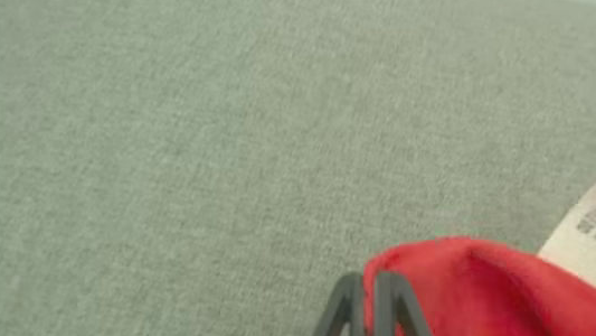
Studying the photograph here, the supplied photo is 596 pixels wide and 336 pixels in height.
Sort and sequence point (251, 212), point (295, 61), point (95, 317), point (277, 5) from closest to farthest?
point (95, 317)
point (251, 212)
point (295, 61)
point (277, 5)

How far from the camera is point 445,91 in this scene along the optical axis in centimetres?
20.6

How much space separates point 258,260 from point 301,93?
72 millimetres

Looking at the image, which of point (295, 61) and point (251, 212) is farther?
point (295, 61)

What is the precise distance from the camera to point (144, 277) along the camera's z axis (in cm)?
15.2

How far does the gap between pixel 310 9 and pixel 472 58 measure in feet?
0.23

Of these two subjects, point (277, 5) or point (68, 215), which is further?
point (277, 5)

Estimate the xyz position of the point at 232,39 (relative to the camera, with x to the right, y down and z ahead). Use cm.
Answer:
(-2.5, -4.9, 22.4)

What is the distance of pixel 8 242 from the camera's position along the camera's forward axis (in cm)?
16.0

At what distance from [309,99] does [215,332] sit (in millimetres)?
93

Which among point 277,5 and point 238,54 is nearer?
point 238,54

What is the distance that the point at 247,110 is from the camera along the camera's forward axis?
19.6 centimetres

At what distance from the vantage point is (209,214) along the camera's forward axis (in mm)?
166

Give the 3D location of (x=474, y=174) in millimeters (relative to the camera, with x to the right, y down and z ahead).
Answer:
(58, 2, 177)

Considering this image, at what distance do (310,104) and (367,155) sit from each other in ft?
0.10

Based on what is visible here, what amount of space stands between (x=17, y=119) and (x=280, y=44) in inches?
3.77

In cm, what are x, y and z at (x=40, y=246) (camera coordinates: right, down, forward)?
(-7.1, 2.2, 15.9)

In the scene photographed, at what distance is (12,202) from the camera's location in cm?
17.0

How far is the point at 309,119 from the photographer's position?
0.635ft

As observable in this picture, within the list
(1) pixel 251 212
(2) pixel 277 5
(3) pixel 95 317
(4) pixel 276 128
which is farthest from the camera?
(2) pixel 277 5

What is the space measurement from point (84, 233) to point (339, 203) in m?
0.07

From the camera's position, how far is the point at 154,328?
0.465 ft

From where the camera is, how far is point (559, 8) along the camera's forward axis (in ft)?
0.85
